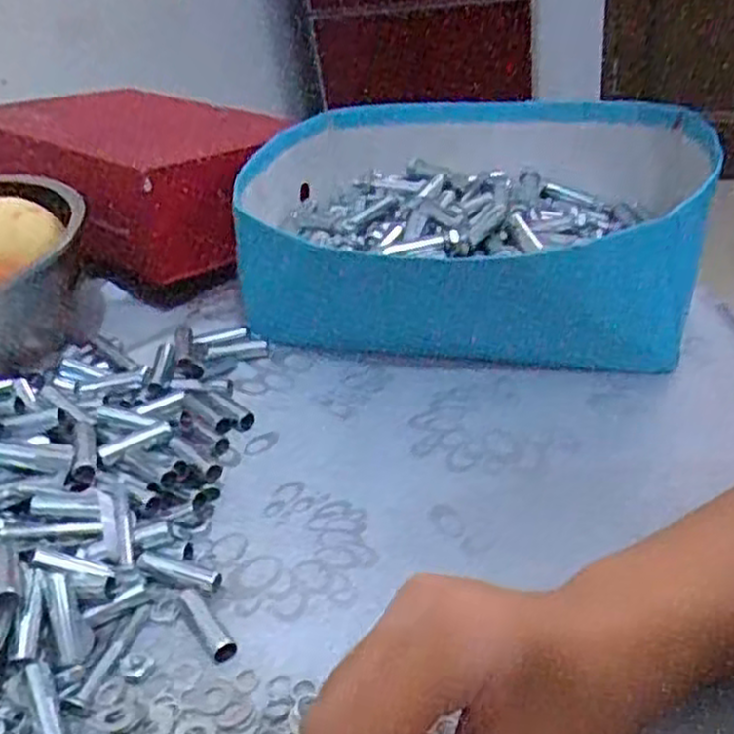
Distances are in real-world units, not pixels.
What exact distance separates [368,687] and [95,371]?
0.36 m

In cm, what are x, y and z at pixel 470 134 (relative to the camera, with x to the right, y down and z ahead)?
(8.0, -17.7, 61.4)

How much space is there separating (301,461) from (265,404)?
2.32 inches

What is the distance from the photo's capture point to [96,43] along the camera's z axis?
1.09 meters

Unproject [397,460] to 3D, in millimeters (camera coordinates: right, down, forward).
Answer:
(17, 52, 428)

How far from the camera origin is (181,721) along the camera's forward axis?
0.30 meters

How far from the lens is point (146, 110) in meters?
0.73

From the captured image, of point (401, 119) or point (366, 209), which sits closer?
point (366, 209)

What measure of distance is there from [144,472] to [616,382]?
27.2 cm

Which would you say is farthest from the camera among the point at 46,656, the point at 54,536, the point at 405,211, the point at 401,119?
the point at 401,119

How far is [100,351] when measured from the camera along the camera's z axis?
1.740 ft

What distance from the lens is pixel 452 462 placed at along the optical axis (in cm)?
41.7

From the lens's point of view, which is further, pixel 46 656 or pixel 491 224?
pixel 491 224

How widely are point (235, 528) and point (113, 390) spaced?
14.4 centimetres

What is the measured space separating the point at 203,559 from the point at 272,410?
0.12 m

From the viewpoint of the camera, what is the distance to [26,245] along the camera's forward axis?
1.704 ft

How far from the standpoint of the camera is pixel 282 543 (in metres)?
0.38

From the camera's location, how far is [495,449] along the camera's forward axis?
16.47 inches

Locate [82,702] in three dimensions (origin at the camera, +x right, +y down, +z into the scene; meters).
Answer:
(-0.117, 0.138, 0.314)

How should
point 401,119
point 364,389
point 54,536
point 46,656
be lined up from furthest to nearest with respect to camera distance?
point 401,119 → point 364,389 → point 54,536 → point 46,656

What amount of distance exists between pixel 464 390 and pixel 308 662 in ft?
0.66

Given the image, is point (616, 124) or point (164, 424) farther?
point (616, 124)

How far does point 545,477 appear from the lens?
39.6 cm
